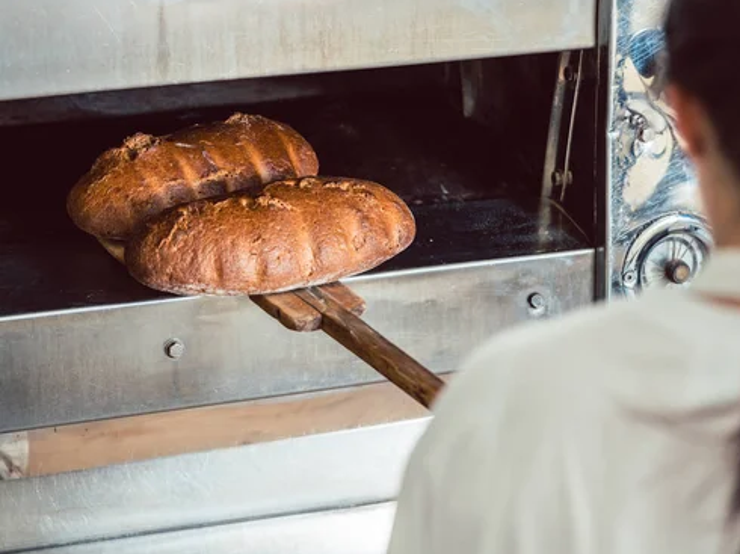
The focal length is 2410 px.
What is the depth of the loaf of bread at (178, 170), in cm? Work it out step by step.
Endpoints: (67, 211), (297, 132)
Physical size ≈ 26.0 cm
Apparent size = √((297 - 67)² + (211 - 132)²) = 243 px
Depth = focal length · physical size / apparent size = 2410 · 26.0 / 243 = 257.9 cm
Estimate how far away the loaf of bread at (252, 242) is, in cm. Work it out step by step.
Endpoints: (126, 267), (413, 213)
Physical size ≈ 29.9 cm
Apparent size = √((413 - 126)² + (267 - 213)²) = 292 px
Depth = focal length · physical size / apparent size = 2410 · 29.9 / 292 = 246.8 cm
